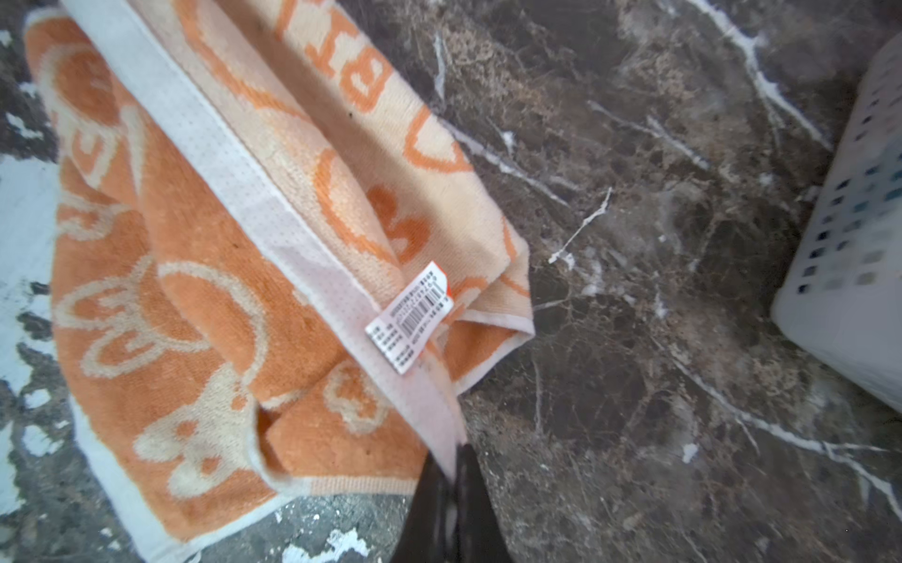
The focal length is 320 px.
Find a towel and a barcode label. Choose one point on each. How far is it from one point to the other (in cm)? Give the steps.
Towel: pixel (270, 186), depth: about 9.0 cm
Barcode label: pixel (399, 331), depth: about 9.1 cm
Offset in the image plane: about 5.3 cm
Depth offset = 9.1 - 9.0 = 0.1 cm
Total distance = sqrt(offset in the image plane^2 + depth offset^2) = sqrt(5.3^2 + 0.1^2) = 5.3 cm
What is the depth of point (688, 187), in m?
0.187
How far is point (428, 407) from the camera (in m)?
0.086
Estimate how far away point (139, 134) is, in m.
0.108
